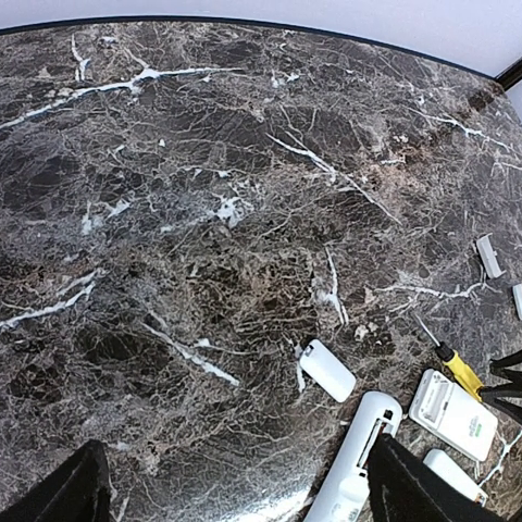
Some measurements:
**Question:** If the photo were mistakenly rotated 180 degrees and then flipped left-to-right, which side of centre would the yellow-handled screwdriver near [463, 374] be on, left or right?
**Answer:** Right.

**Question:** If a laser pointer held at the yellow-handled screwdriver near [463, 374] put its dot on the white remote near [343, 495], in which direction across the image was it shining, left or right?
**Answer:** Left.

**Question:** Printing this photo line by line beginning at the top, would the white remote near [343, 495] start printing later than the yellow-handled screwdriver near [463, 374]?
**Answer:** Yes.

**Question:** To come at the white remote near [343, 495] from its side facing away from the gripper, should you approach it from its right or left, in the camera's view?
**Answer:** Right.

